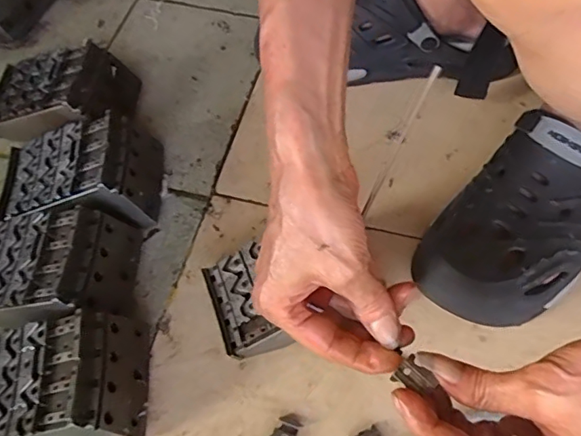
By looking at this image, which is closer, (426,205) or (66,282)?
(66,282)

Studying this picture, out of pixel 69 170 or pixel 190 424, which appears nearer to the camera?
pixel 190 424

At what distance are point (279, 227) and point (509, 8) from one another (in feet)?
0.566

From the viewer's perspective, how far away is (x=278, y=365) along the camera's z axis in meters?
0.415

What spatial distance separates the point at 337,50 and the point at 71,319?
0.259 metres

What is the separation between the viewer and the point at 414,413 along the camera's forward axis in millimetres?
270

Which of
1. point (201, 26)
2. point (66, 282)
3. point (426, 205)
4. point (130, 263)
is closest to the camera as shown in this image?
point (66, 282)

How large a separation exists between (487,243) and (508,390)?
15.7cm

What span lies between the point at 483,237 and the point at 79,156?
1.126 feet

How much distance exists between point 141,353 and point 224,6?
0.428 metres

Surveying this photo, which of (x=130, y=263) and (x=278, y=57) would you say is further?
(x=130, y=263)

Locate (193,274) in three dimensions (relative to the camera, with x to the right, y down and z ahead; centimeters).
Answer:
(-8.4, 5.0, 45.5)

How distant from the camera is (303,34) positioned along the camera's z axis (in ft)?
0.947

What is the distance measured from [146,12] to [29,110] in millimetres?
209

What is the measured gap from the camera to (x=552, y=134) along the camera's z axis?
395mm

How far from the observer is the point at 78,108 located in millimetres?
481

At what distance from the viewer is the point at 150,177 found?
480 mm

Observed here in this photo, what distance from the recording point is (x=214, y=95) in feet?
1.840

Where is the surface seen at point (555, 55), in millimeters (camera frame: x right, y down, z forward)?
(76, -46, 148)

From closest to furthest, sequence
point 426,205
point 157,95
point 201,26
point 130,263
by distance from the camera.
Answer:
point 130,263
point 426,205
point 157,95
point 201,26

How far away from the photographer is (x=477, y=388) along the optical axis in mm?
272

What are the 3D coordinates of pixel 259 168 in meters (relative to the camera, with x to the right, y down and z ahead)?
(-0.030, -0.049, 0.514)

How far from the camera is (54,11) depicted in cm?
62.7
